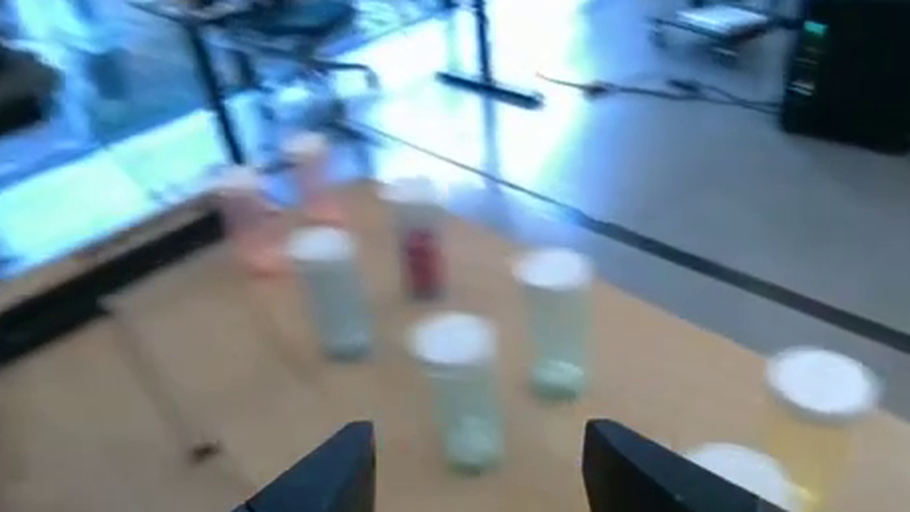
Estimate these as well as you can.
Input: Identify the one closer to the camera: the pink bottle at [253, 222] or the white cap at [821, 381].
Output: That would be the white cap.
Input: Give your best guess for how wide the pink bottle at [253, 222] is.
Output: Best guess: 0.03 m.
